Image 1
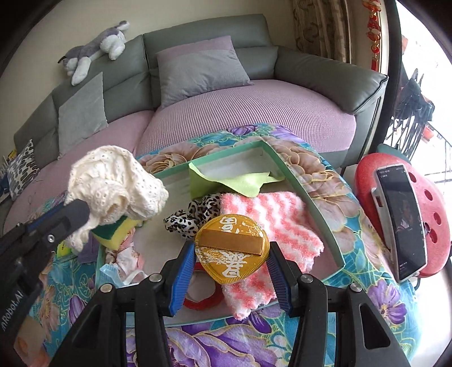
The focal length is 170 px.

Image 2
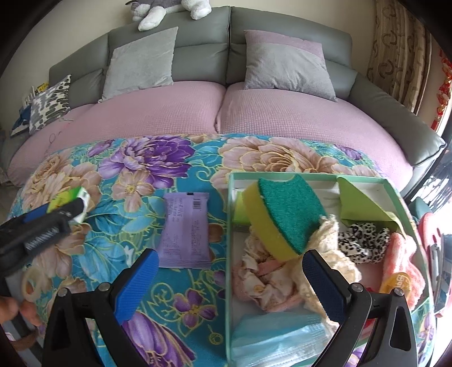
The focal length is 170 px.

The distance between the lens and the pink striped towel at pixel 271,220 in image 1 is 7 inches.
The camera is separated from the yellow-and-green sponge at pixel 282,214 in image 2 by 5 inches.
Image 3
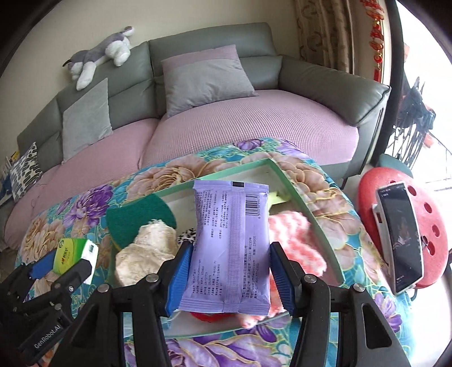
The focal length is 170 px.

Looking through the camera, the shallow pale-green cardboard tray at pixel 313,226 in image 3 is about 8 inches away.
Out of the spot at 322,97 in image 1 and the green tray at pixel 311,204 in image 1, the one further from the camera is the spot at 322,97 in image 1.
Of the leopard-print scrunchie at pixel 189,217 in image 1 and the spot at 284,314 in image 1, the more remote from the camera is the leopard-print scrunchie at pixel 189,217 in image 1.
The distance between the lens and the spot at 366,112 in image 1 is 19 inches.
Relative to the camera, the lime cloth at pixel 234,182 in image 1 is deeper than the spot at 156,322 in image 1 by 5 inches.
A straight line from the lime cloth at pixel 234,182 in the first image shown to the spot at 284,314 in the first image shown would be 6 inches long.
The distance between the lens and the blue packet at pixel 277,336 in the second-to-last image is 4 inches.
